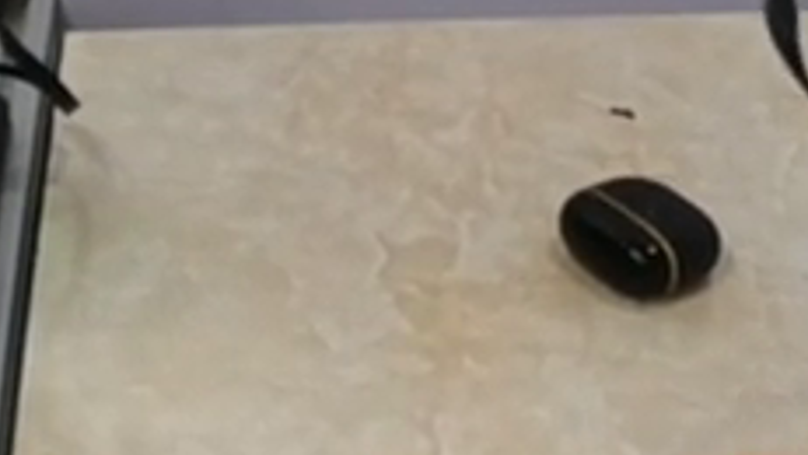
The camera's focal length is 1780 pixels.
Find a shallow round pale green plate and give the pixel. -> No shallow round pale green plate in view, so I can't say.
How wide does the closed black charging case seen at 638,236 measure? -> The closed black charging case seen at 638,236: about 54 mm.
